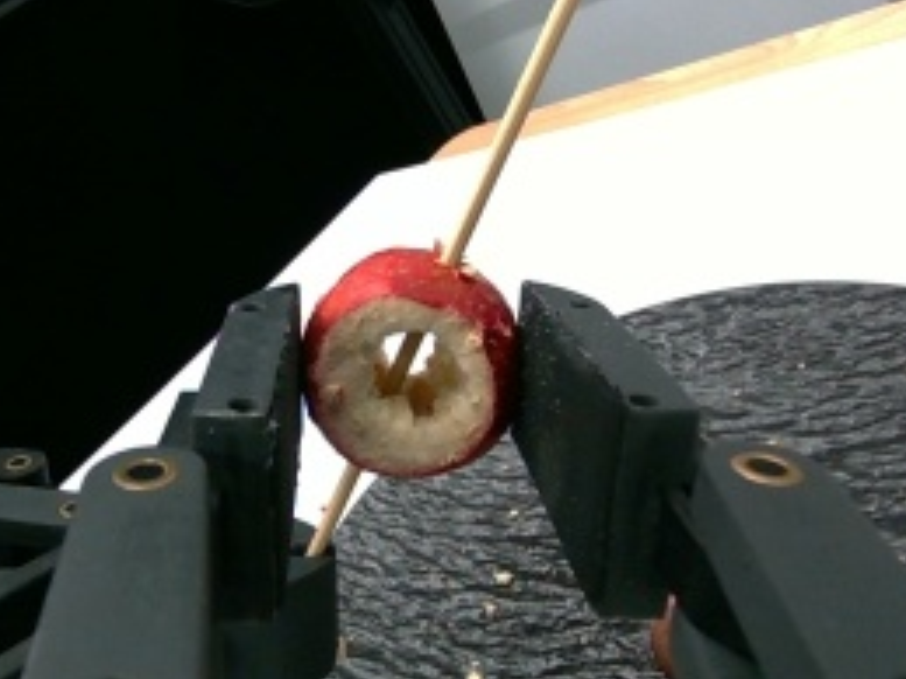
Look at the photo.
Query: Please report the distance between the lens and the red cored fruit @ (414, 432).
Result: 8.8cm.
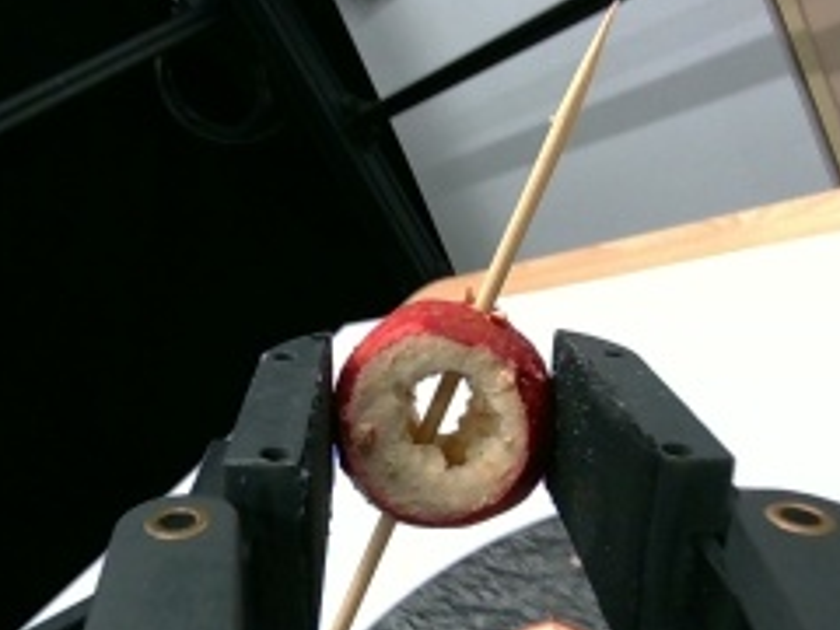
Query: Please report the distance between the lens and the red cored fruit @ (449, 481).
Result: 8.8cm.
